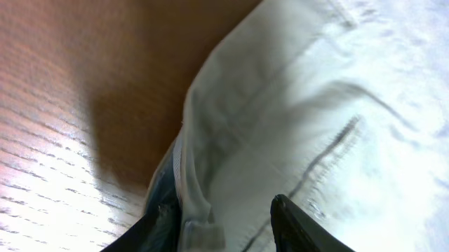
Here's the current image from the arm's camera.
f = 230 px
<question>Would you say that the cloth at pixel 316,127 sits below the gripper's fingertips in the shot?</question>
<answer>No.</answer>
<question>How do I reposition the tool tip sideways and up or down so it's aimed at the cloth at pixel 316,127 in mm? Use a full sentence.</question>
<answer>Getting the TCP in line with the cloth at pixel 316,127 takes 65mm to the right and 1mm up.</answer>
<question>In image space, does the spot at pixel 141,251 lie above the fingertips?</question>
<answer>No.</answer>
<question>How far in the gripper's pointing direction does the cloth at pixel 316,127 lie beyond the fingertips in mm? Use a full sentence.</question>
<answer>The axial distance from the jaws to the cloth at pixel 316,127 is 74mm.</answer>
